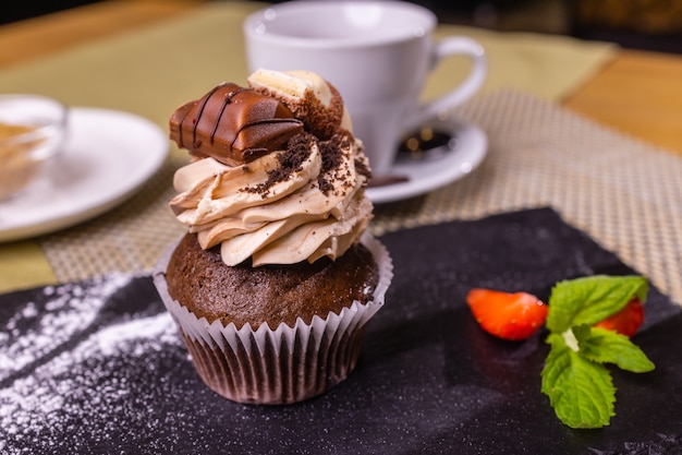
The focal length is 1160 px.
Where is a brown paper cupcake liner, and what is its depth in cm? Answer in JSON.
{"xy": [278, 347], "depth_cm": 34.6}
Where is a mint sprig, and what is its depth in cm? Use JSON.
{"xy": [588, 347], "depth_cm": 35.6}
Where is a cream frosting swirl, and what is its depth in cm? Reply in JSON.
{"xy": [283, 186], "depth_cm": 33.1}
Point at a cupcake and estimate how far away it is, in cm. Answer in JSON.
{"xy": [271, 240], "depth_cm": 33.7}
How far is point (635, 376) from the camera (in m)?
0.348
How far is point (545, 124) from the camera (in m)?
0.566
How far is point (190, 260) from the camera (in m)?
0.354
